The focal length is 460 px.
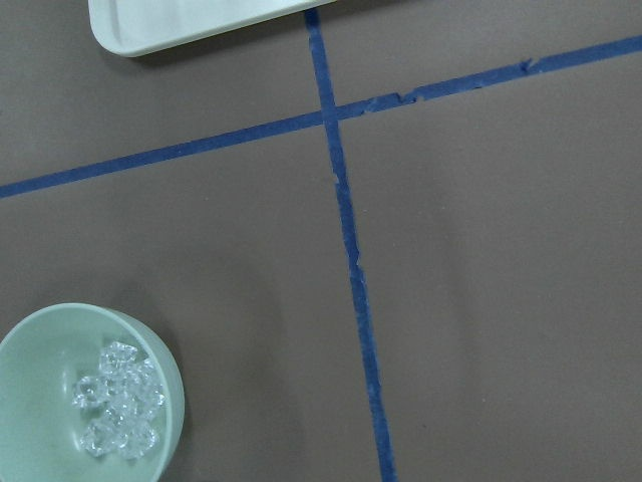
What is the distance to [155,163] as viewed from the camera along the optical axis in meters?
0.349

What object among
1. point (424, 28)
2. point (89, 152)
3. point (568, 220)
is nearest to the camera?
point (568, 220)

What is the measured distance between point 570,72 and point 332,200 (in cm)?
17.2

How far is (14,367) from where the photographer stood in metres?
0.313

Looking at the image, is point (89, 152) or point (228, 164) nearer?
point (228, 164)

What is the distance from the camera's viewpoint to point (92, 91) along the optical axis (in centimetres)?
36.4

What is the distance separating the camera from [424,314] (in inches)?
11.97

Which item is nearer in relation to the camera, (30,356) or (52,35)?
(30,356)

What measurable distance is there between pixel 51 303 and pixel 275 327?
7.19 inches

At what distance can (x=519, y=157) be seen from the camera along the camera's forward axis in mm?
298

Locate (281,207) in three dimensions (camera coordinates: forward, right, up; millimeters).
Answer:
(328, -29, 23)

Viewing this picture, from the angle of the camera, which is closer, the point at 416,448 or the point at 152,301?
the point at 416,448

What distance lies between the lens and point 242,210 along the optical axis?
33.3 cm

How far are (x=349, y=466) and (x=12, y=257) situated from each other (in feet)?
1.003

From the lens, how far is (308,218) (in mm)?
323

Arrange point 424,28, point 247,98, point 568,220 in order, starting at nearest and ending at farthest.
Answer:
point 568,220, point 424,28, point 247,98

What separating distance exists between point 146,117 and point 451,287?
256mm

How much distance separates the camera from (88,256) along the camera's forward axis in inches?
14.04

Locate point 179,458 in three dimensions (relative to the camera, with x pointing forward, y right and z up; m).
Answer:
(0.333, -0.103, -0.157)

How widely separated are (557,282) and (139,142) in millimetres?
309

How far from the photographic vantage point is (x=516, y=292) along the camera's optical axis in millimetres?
294

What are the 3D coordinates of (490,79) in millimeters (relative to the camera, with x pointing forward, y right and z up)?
(304, 110, 104)

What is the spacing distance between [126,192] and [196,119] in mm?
77
